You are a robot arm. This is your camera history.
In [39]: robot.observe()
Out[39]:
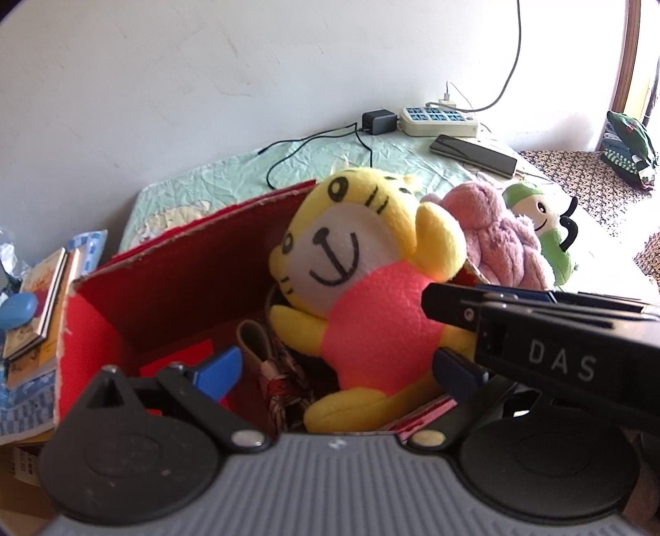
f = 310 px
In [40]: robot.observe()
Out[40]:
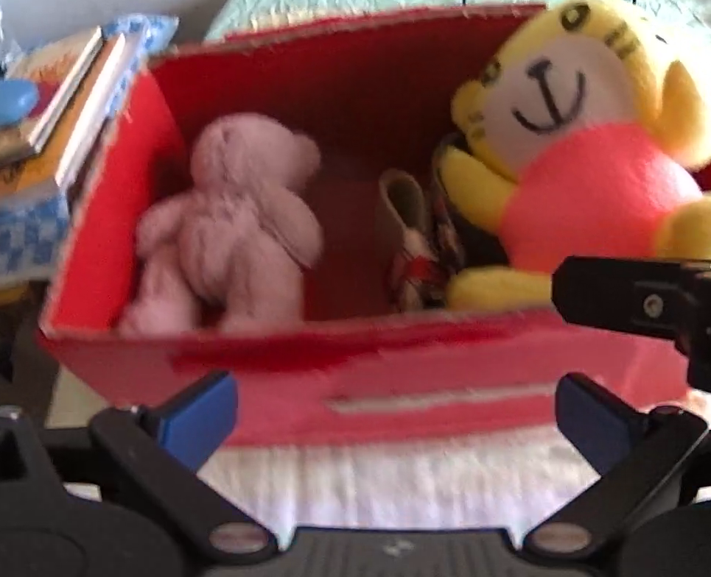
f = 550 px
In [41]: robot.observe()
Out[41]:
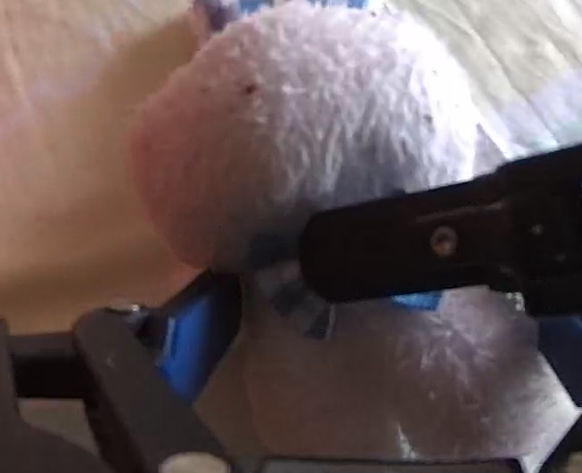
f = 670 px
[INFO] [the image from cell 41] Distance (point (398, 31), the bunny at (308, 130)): 3.3 cm
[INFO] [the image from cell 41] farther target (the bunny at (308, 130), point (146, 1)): Point (146, 1)
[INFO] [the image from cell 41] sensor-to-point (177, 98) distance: 13.5 cm
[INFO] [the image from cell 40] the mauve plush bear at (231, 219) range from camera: 26.3 cm
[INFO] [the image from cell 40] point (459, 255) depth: 27.6 cm
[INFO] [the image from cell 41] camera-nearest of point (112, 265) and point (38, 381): Point (38, 381)
